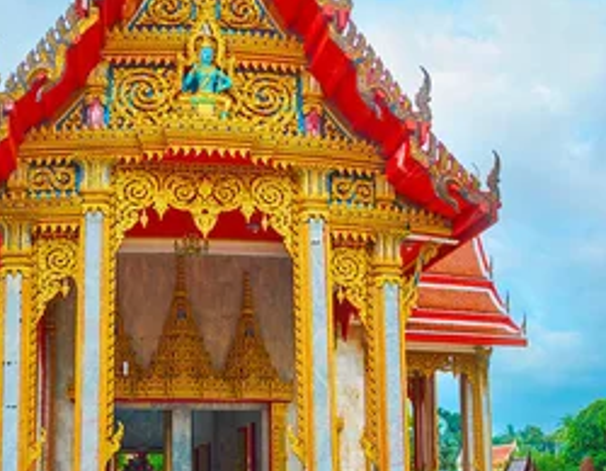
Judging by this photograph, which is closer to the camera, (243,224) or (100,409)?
(100,409)

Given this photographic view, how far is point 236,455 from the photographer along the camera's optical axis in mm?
14693

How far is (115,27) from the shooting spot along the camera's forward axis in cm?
1007

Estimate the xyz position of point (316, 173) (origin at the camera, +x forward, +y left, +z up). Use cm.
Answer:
(1025, -12, 64)

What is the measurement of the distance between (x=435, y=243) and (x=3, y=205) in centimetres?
471

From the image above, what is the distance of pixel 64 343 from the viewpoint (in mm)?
13009

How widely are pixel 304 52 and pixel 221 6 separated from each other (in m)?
1.00

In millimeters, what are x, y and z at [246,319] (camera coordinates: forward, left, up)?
(12862, 756, -1096)

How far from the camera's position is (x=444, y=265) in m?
22.2

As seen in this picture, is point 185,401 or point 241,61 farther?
point 185,401

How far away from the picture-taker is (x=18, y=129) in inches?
373

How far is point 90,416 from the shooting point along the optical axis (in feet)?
30.3

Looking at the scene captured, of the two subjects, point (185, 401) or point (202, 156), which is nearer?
point (202, 156)

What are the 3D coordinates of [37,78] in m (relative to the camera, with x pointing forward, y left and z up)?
(9.18, 2.52, 1.48)

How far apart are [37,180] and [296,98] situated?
282 cm

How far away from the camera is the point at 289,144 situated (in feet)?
33.1

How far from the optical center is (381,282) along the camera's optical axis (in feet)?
34.3

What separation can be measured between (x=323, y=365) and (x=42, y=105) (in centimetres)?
380

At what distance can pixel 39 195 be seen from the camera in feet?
31.6

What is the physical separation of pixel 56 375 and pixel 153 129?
469cm

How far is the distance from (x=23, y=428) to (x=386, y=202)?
14.5 feet
